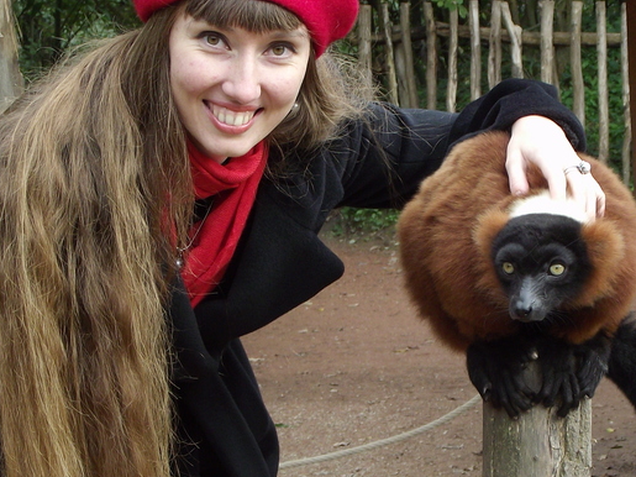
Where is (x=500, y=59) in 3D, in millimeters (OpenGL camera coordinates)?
(1594, 1552, -9992)

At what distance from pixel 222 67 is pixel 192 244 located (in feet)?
0.95

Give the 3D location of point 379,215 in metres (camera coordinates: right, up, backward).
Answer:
(0.57, 0.21, -10.59)

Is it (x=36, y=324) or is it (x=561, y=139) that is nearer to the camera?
(x=36, y=324)

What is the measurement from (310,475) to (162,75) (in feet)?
13.6

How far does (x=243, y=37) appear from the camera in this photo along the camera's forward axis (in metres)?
1.63

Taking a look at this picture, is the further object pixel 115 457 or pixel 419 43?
pixel 419 43

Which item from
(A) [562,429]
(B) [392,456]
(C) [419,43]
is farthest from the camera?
(C) [419,43]

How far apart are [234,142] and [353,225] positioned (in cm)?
904

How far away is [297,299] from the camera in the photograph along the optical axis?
1832 millimetres

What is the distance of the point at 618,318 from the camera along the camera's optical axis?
6.87 feet

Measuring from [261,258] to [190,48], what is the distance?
34 centimetres

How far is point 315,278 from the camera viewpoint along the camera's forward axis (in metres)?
1.82

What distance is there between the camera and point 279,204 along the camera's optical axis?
182cm

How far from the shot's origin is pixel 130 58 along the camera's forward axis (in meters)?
1.70

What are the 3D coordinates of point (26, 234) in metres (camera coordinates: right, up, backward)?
(-0.38, 0.00, -1.55)

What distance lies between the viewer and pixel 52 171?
159 centimetres

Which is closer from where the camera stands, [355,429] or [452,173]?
[452,173]

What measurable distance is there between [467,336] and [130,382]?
2.73ft

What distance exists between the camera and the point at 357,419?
6288 mm

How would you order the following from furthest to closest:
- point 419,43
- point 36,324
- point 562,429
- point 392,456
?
1. point 419,43
2. point 392,456
3. point 562,429
4. point 36,324

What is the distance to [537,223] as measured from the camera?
2.02 metres

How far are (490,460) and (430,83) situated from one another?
8.51 meters
